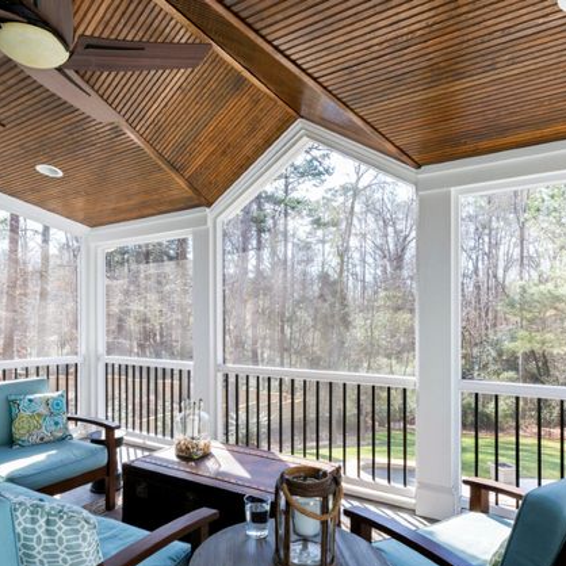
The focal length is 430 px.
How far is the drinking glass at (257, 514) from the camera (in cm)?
163.1
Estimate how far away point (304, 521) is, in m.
1.41
